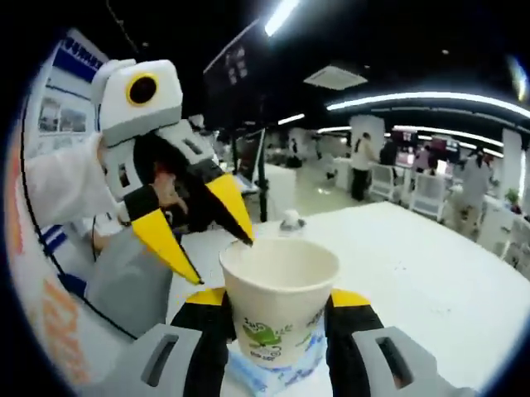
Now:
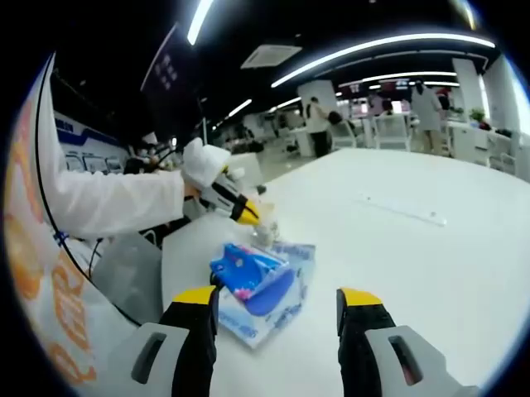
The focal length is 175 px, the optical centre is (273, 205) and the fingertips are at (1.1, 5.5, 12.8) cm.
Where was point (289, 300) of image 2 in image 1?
[303, 364]
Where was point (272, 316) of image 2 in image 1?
[285, 375]
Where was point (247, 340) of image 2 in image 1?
[257, 393]
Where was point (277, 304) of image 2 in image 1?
[291, 364]
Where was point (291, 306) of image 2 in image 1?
[303, 369]
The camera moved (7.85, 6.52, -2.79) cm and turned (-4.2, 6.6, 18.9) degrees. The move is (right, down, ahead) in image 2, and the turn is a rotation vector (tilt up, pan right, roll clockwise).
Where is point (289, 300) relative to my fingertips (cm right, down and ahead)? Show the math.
In image 1: (303, 364)
Lens distortion: too large to triangulate
Depth ~ 24.7 cm
Right of the camera ~ 2.5 cm
Down from the camera ~ 15.0 cm
Offset = (right, down, depth) - fingertips = (2.5, 15.0, 24.7) - (1.1, 5.5, 12.8) = (1.4, 9.5, 11.9) cm
Between the fingers? no
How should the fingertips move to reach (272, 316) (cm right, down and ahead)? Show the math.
In image 1: (285, 375)
Lens distortion: too large to triangulate
Depth ~ 22.0 cm
Right of the camera ~ -0.1 cm
Down from the camera ~ 16.2 cm
Offset = (right, down, depth) - fingertips = (-0.1, 16.2, 22.0) - (1.1, 5.5, 12.8) = (-1.2, 10.7, 9.2) cm
Between the fingers? no
